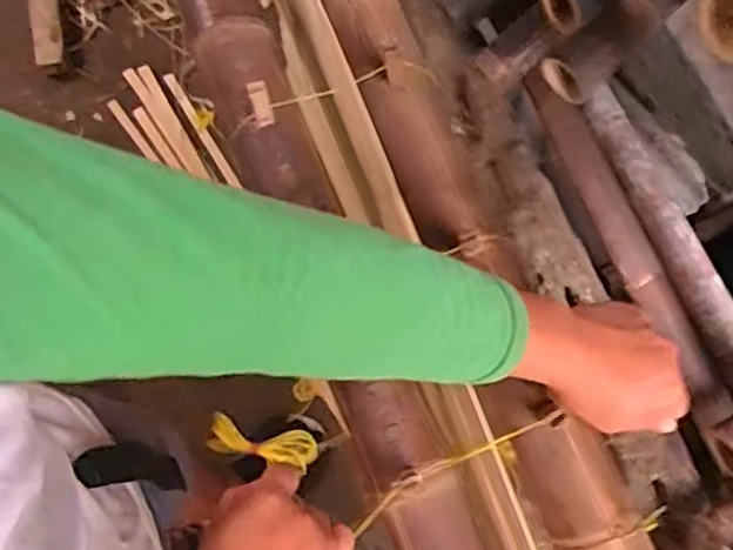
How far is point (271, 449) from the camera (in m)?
0.63
